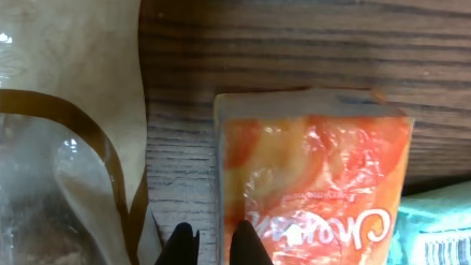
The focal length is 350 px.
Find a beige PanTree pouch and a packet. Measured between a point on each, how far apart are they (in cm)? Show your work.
Beige PanTree pouch: at (5, 107), depth ≈ 8.7 cm
Packet: at (315, 143), depth ≈ 9.3 cm
Difference in the image plane ≈ 8.0 cm
Depth difference = 9.3 − 8.7 = 0.6 cm
Total distance = √(difference in the image plane² + depth difference²) = √(8.0² + 0.6²) = 8.0 cm
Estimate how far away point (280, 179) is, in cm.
9.6
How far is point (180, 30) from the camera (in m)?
0.106
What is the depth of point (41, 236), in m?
0.107
